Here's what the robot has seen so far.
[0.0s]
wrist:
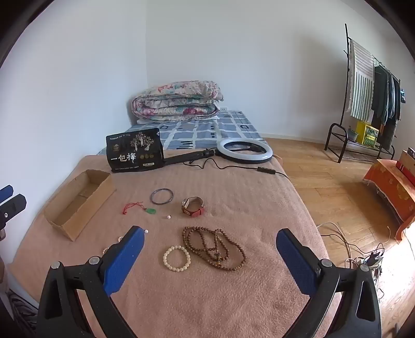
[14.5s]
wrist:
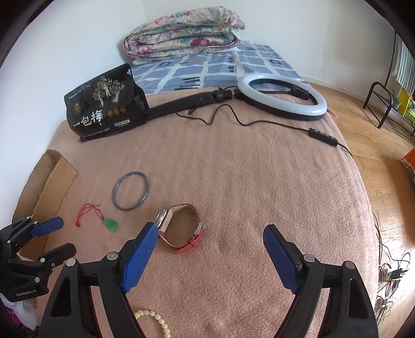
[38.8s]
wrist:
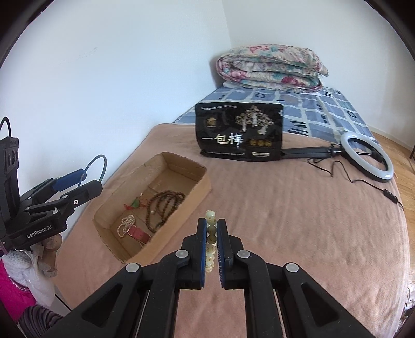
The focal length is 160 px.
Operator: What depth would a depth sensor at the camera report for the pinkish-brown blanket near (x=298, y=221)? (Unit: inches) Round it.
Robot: 11
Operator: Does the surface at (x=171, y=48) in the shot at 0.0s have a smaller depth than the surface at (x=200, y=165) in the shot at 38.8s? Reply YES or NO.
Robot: NO.
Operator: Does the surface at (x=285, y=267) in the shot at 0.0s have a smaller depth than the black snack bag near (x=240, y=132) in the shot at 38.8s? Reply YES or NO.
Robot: YES.
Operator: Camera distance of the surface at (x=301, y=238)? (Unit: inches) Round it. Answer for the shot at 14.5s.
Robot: 7
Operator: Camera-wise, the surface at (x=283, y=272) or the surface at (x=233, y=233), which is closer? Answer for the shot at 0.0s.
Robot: surface at (x=283, y=272)
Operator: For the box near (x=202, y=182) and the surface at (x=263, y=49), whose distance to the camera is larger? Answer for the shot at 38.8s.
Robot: surface at (x=263, y=49)
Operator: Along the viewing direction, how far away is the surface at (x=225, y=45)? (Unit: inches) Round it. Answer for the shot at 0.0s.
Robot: 47
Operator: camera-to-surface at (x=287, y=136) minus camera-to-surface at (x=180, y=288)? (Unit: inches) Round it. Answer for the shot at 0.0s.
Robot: 60
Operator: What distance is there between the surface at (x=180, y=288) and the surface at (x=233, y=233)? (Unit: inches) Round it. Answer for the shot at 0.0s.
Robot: 7
